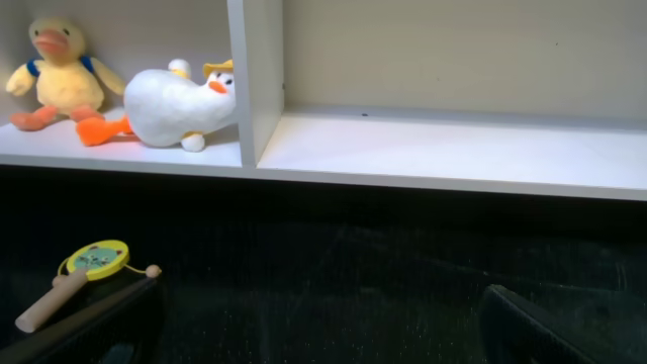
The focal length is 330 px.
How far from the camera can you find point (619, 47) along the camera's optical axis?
418 millimetres

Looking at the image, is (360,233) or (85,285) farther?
(360,233)

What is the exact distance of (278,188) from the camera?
1.484ft

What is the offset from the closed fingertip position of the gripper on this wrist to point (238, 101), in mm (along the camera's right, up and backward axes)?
(-71, 101, -179)

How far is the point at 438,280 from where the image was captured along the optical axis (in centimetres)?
31.4

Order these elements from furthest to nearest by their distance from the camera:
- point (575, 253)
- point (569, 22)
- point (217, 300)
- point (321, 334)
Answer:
point (569, 22) → point (575, 253) → point (217, 300) → point (321, 334)

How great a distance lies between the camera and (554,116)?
46.3cm

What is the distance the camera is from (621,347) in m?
0.258

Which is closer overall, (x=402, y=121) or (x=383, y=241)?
(x=383, y=241)

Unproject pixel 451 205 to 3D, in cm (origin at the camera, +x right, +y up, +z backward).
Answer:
(16.7, -2.6, -42.5)

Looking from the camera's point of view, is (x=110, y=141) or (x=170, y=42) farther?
(x=170, y=42)

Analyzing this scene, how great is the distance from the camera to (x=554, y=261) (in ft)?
1.115

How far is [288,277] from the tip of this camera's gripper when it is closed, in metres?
0.224

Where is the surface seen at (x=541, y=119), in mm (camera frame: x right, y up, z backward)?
(300, 89, -449)

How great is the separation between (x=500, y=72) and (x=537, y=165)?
6.70 inches

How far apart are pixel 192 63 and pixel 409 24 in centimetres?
28.2

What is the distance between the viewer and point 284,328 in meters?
0.268

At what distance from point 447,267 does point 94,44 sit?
1.628ft

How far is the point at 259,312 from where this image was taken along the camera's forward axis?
27.9cm

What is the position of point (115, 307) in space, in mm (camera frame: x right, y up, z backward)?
(-49, -29, -79)

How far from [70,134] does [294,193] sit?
0.867 feet

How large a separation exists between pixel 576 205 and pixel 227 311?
1.463 ft

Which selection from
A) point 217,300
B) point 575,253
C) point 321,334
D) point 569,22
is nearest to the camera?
point 321,334

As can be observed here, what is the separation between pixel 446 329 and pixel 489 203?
0.720ft

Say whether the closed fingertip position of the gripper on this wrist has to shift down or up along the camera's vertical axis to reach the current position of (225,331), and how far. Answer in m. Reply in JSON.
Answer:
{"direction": "down", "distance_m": 0.086}

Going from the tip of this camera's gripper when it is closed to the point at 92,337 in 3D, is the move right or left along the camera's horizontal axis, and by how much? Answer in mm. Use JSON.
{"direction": "left", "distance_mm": 49}

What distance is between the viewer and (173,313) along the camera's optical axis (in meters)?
0.275
